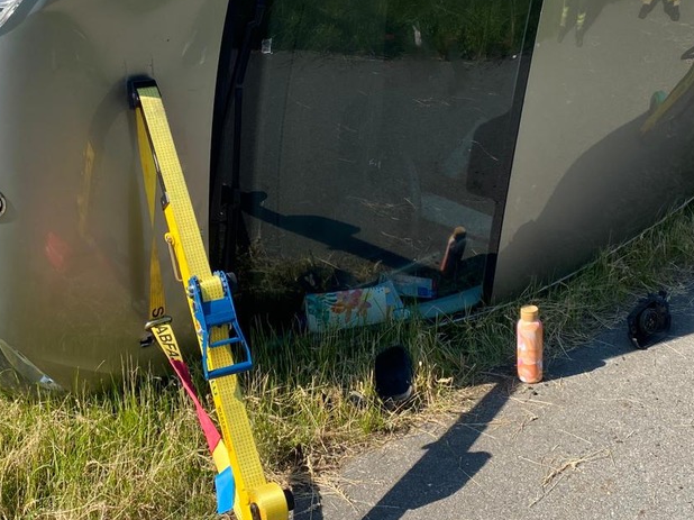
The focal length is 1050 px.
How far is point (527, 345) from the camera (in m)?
3.141
